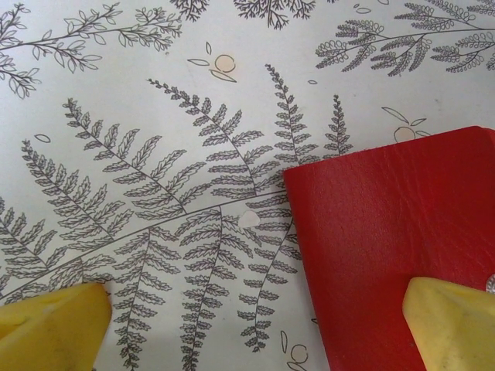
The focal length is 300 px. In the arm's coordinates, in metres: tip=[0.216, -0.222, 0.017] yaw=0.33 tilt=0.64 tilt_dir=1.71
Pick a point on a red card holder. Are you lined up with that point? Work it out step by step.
Red card holder: pixel (387, 216)
Where the gripper would land if lowered vertically: (252, 292)
Error right in the image ≈ 0.043 m
Error up in the image ≈ 0.024 m
Image right, in the arm's axes = (cos(yaw), sin(yaw)) = (cos(0.33), sin(0.33)) = (0.946, 0.324)
Image up, in the arm's axes = (-sin(yaw), cos(yaw)) = (-0.324, 0.946)
Move = error right × image right + error up × image up = 0.043 × (0.946, 0.324) + 0.024 × (-0.324, 0.946) = (0.033, 0.037) m
New position = tip + move = (0.216, -0.222) + (0.033, 0.037) = (0.249, -0.185) m
Length of the move = √(0.033² + 0.037²) = 0.050 m
Lined up (within 0.02 m)? 0.050 ≥ 0.02, so no
